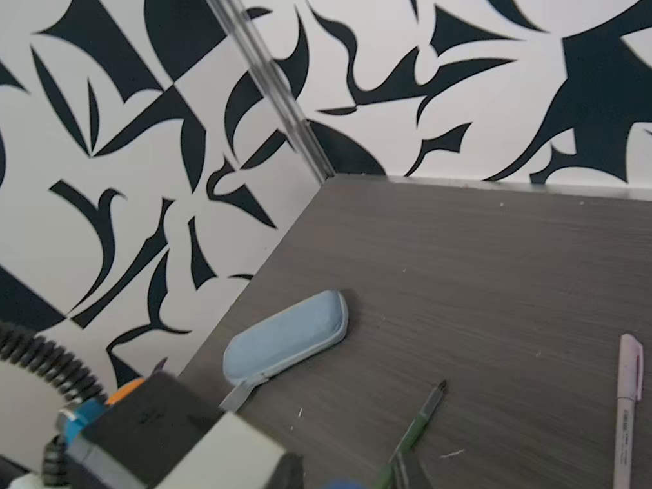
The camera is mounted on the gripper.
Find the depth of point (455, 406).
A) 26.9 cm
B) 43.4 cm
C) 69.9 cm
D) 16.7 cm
B
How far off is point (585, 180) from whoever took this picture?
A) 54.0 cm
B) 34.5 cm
A
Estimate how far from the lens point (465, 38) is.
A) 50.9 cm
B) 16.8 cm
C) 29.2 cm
A
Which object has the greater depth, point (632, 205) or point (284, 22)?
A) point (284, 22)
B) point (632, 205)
A
